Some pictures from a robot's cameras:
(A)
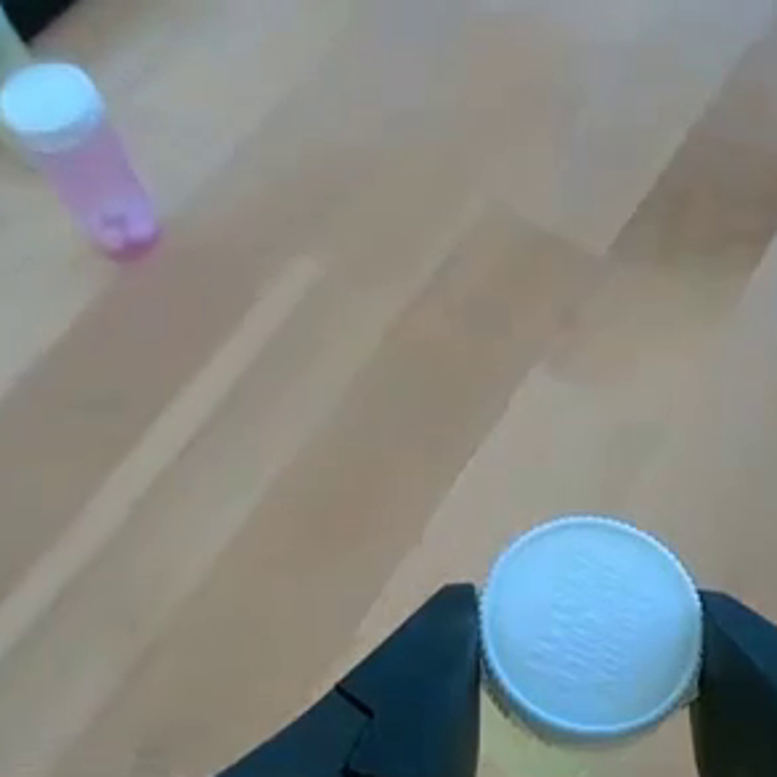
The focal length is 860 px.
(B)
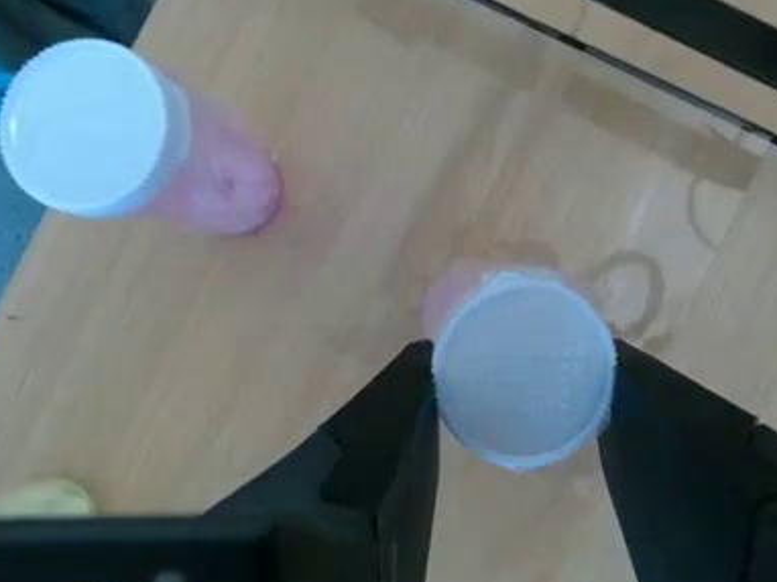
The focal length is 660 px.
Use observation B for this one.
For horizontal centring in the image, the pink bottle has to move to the left.
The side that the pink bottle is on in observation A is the left.
